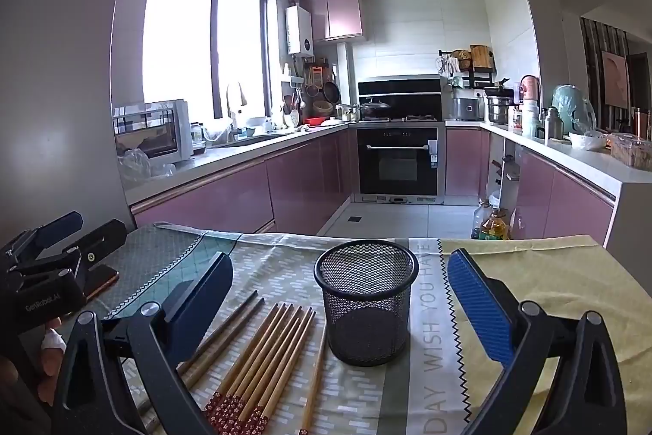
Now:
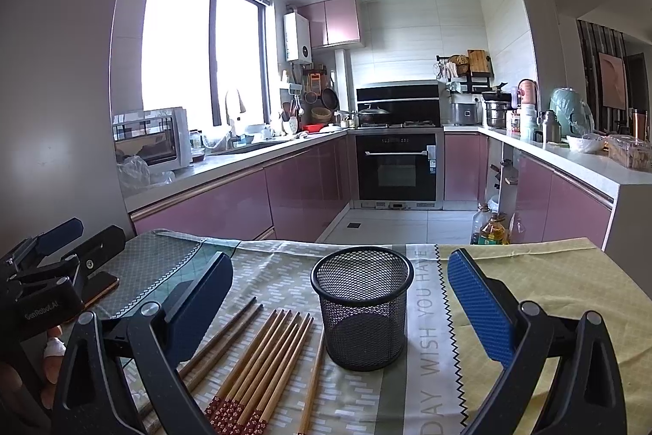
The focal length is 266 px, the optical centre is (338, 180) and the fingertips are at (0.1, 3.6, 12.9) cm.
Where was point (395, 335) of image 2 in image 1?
[398, 329]
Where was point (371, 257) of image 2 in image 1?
[375, 250]
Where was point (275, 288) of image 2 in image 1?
[276, 282]
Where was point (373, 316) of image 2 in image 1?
[376, 311]
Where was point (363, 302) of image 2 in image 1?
[366, 296]
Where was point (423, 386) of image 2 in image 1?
[426, 382]
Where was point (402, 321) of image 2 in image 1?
[406, 316]
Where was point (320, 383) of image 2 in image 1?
[322, 378]
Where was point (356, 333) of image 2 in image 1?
[359, 327]
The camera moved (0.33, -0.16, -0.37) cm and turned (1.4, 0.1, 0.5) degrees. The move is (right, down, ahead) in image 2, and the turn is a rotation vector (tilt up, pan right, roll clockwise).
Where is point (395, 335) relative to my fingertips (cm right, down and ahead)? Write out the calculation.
Same point in image 1: (398, 329)
Lens distortion: too large to triangulate
Depth ~ 20.4 cm
Right of the camera ~ 5.1 cm
Down from the camera ~ 13.7 cm
From the fingertips = (right, down, depth) - fingertips = (5.1, 13.7, 20.4) - (0.1, 3.6, 12.9) = (5.0, 10.1, 7.5) cm
Between the fingers? no
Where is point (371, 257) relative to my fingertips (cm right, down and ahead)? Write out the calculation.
Same point in image 1: (375, 250)
Lens distortion: small
With the camera's turn undone = (375, 250) rotated by (-1.4, -0.1, -0.5) degrees = (375, 257)
Shift in x = 375 - 371 = 4 px, too small to triangulate
Depth ~ 24.8 cm
Right of the camera ~ 3.2 cm
Down from the camera ~ 7.4 cm
From the fingertips = (right, down, depth) - fingertips = (3.2, 7.4, 24.8) - (0.1, 3.6, 12.9) = (3.1, 3.8, 11.9) cm
Between the fingers? no
